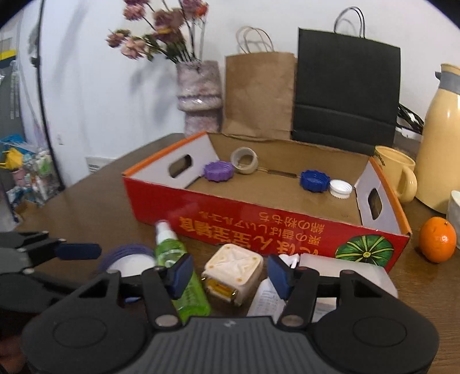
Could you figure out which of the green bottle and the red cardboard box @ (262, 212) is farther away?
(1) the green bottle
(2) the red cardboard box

2

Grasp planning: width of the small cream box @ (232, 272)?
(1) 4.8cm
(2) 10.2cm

1

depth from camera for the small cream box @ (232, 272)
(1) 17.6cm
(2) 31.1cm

1

